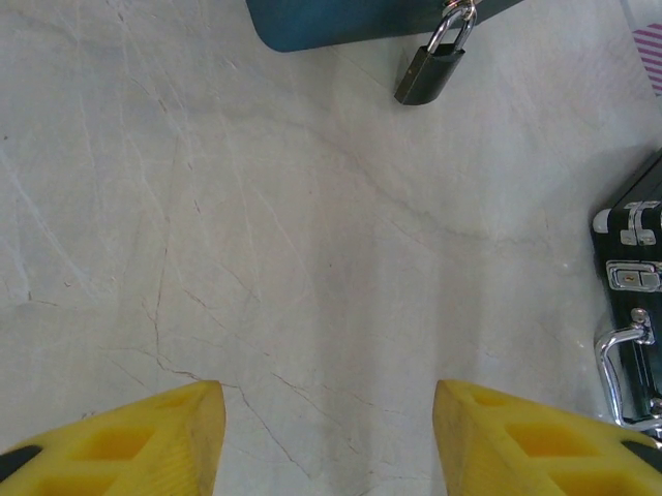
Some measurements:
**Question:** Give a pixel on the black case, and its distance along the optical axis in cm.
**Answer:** <633, 258>, 32.2 cm

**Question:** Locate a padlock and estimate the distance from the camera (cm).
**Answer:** <430, 70>, 19.9 cm

